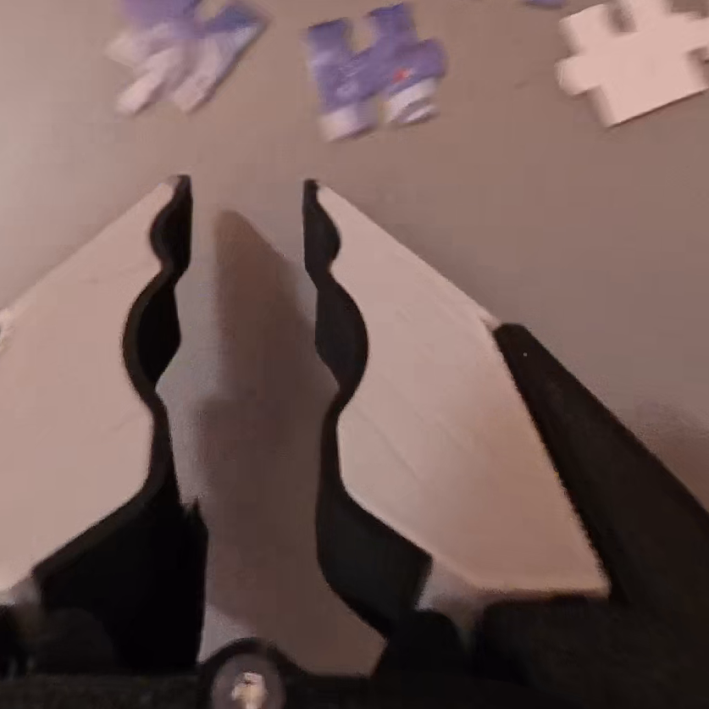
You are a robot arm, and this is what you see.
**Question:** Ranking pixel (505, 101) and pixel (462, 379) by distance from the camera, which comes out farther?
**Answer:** My answer is pixel (505, 101).

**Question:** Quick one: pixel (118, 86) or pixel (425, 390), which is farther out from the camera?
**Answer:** The more distant is pixel (118, 86).

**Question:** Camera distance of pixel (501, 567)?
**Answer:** Somewhere near 7.1 cm.

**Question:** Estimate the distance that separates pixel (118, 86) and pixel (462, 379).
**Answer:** approx 12.3 cm

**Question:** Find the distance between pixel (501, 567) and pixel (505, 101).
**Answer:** I'd say 14.0 cm.

